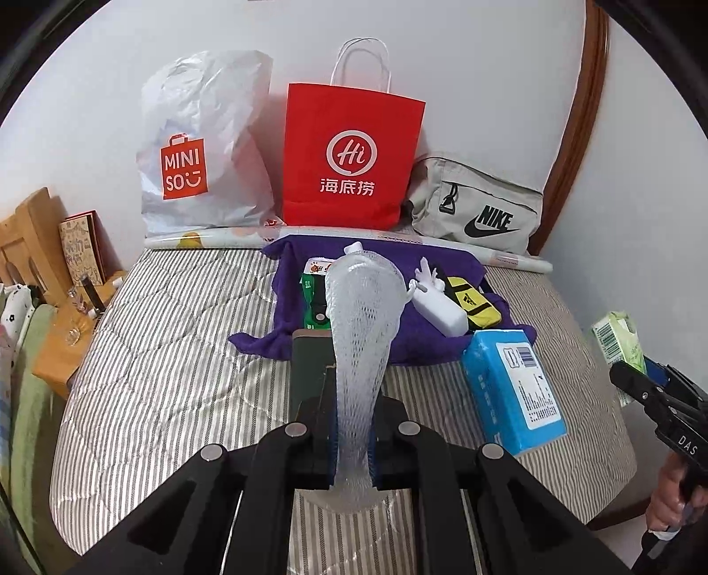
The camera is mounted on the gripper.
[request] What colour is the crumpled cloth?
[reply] Purple
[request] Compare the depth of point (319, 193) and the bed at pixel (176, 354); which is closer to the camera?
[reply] It looks like the bed at pixel (176, 354) is nearer.
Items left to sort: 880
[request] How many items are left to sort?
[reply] There are 880 items left to sort.
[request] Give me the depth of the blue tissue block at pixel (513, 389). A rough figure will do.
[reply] About 247 millimeters.
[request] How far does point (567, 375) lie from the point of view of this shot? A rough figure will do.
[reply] Roughly 344 millimeters from the viewpoint.
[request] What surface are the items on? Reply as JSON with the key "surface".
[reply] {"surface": "striped quilted bedding"}
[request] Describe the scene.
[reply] A black gripper holds a white, netted or bubbly-looking item above a striped, quilted surface. Several shopping bags and a canvas bag stand against the wall, with a purple cloth and various small items in front of them. Another hand-held gripper on the right is holding a small carton.
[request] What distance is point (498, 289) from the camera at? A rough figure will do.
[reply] About 474 millimeters from the camera.
